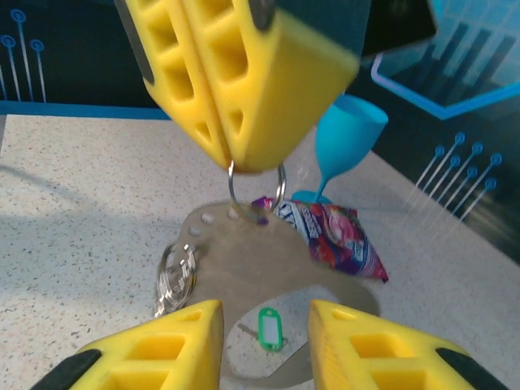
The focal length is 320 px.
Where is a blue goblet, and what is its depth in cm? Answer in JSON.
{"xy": [345, 138], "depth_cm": 39.3}
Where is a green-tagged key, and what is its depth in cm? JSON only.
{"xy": [270, 327], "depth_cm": 31.1}
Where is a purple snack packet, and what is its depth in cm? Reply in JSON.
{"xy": [341, 236], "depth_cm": 41.0}
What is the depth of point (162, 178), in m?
0.46
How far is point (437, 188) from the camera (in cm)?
63.5
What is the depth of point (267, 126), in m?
0.08
